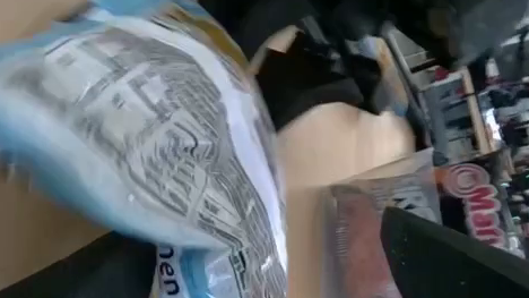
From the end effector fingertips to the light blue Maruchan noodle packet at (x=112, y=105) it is 5.6 cm.
